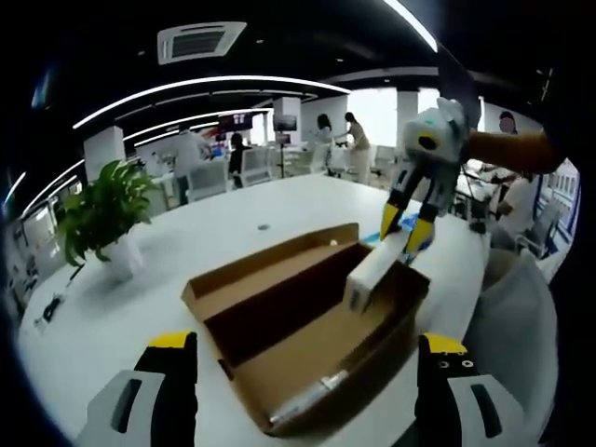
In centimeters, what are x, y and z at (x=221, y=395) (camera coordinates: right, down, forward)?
(-12.0, 20.8, 19.4)

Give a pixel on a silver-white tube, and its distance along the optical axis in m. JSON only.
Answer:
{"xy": [306, 399], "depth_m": 0.174}

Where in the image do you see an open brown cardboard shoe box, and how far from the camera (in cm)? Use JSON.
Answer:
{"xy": [279, 321], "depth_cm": 28.7}

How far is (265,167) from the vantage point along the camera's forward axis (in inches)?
102.89

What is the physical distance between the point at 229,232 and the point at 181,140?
7.524 feet

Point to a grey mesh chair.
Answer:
[521,345]

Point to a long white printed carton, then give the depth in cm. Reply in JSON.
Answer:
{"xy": [371, 272], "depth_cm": 19.4}

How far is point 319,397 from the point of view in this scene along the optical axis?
0.177 m

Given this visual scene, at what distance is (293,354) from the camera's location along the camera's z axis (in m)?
0.258

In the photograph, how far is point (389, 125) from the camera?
382.7 centimetres

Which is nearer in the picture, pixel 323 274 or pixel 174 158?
pixel 323 274

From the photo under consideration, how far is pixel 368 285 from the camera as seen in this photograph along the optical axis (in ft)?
0.600

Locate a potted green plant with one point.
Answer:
(102, 209)

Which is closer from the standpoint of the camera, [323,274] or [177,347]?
[177,347]

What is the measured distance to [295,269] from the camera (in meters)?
0.313

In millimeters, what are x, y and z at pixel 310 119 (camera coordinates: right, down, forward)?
(73, -3969, 5371)

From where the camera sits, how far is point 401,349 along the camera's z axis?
252 millimetres

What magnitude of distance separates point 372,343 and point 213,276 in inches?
12.19

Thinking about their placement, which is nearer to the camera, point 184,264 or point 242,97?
point 184,264

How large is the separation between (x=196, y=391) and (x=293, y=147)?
4.067 meters

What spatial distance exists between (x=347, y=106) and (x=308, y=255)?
18.314 feet

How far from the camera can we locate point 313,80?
3.634m
